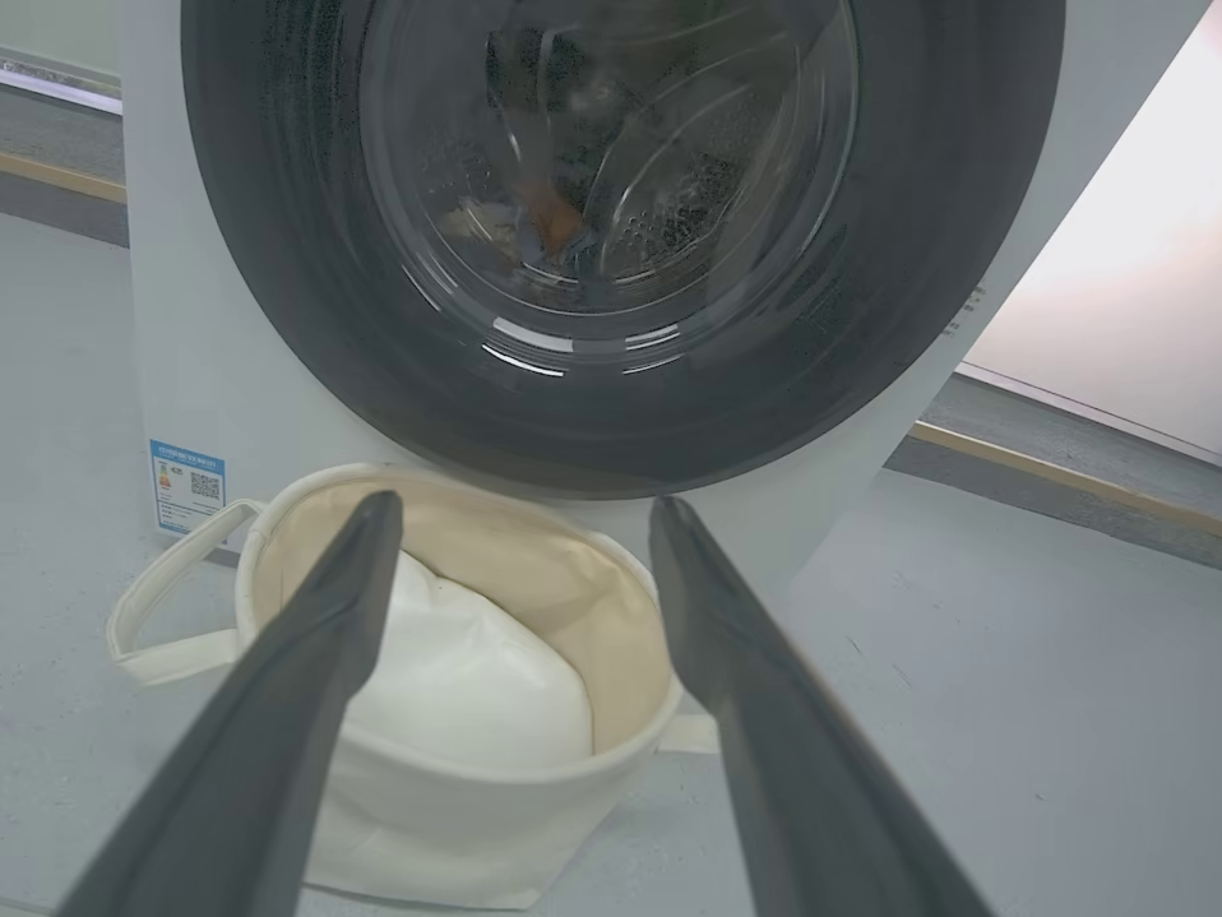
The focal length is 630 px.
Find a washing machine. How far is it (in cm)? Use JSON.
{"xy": [638, 313], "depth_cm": 48.7}
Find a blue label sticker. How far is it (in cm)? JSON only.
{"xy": [190, 475], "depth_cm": 58.2}
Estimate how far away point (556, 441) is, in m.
0.475
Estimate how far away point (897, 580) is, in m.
0.930
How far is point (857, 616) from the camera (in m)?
0.842
